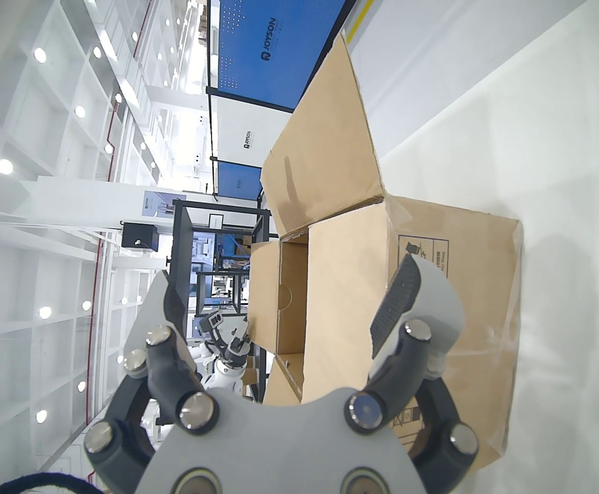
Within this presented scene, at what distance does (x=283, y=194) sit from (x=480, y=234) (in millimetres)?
230

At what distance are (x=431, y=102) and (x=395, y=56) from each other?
0.510 meters

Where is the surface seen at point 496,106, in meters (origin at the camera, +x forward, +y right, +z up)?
(0.215, 0.216, 0.155)

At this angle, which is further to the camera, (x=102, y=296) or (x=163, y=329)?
(x=102, y=296)

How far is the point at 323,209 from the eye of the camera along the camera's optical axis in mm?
221

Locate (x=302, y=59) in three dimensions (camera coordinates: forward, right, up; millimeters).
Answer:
(2028, 90, 1846)

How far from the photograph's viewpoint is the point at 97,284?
435.7 centimetres

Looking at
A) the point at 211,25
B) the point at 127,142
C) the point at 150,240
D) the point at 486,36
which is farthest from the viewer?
the point at 127,142

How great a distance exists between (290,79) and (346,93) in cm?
267.4

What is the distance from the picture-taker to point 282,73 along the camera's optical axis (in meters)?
2.156

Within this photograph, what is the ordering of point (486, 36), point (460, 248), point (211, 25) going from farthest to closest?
point (211, 25) → point (486, 36) → point (460, 248)

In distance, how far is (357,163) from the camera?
16.2cm

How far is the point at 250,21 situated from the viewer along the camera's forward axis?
1.680m

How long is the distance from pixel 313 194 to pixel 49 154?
5.095m

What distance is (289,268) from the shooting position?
443mm

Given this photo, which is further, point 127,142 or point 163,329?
point 127,142

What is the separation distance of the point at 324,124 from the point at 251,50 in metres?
2.487

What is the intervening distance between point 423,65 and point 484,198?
1.260 metres

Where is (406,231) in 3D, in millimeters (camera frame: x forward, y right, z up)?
(153, 78, 13)

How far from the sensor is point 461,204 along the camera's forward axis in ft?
0.847

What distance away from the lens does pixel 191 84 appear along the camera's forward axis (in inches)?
201.77

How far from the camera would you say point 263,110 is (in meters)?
2.523

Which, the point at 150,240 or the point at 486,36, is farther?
the point at 150,240
